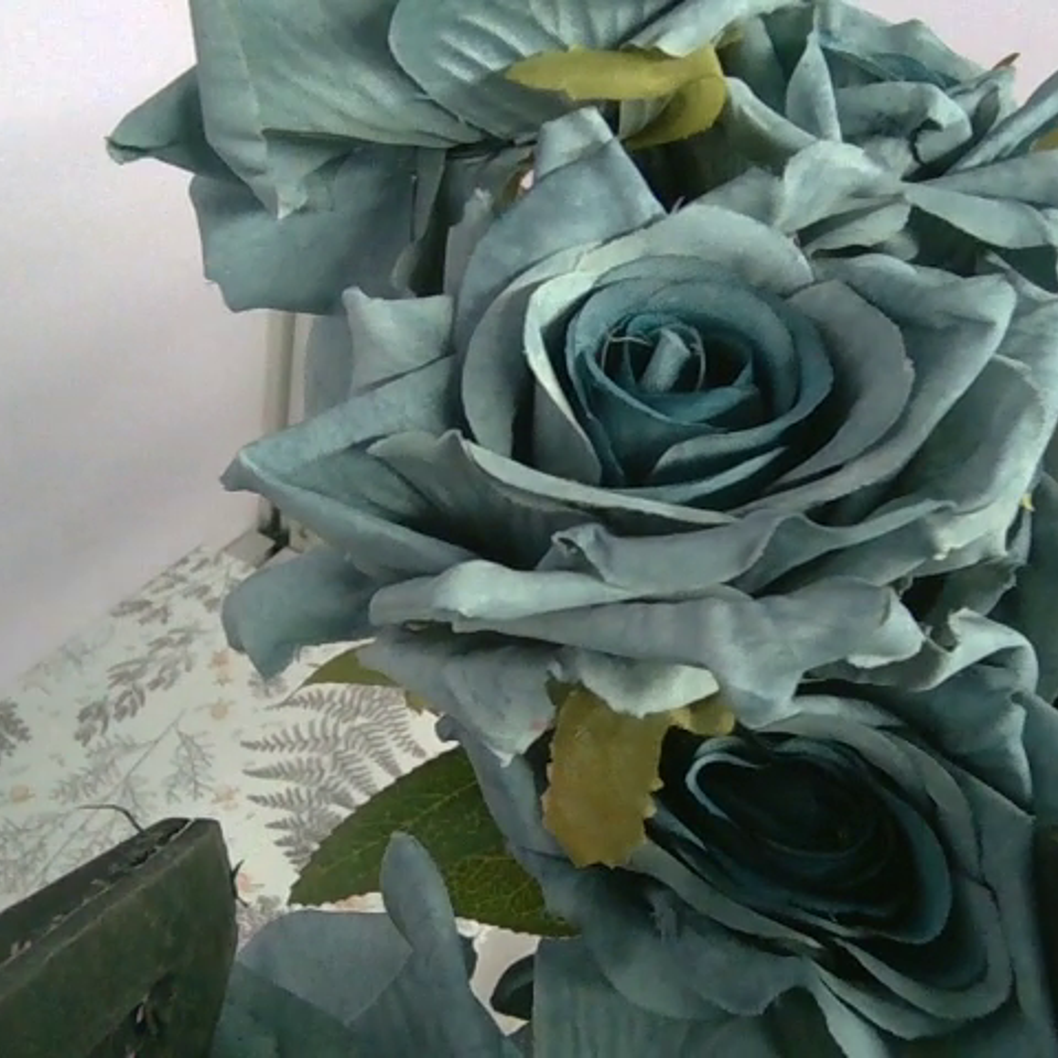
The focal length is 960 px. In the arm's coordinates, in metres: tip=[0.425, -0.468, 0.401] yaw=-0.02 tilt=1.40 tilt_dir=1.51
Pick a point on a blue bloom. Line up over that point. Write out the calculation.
Blue bloom: pixel (688, 435)
Spot straight below the gripper: (630, 871)
Offset right in the image: about -0.004 m
Offset up in the image: about 0.017 m
Image right, in the arm's axes = (cos(yaw), sin(yaw)) = (cos(-0.02), sin(-0.02)) = (1.000, -0.020)
Image up, in the arm's axes = (-sin(yaw), cos(yaw)) = (0.020, 1.000)
Move = offset right * image right + offset up * image up = -0.004 * (1.000, -0.020) + 0.017 * (0.020, 1.000) = (-0.004, 0.017) m
New position = tip + move = (0.425, -0.468) + (-0.004, 0.017) = (0.421, -0.451) m
Length of the move = sqrt((-0.004)^2 + 0.017^2) = 0.017 m
Lined up before the move (within 0.02 m)? 0.017 < 0.02, so yes
